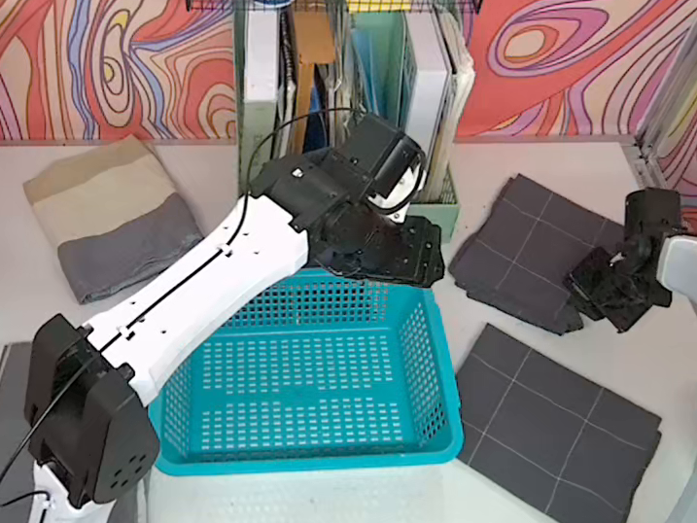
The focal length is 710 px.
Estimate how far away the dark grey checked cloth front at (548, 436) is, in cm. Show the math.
True size ≈ 17.9 cm
Edges: (517, 496), (580, 377)
Size in pixels = √((580 − 517)² + (496 − 377)²) = 135 px
Distance = focal length × true size / size in pixels = 710 × 17.9 / 135 = 94.1 cm
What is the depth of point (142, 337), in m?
0.507
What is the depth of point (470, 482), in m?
0.868
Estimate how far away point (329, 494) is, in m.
0.861
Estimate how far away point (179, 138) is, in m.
1.252
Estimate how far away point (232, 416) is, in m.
0.919
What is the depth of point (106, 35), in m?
1.106
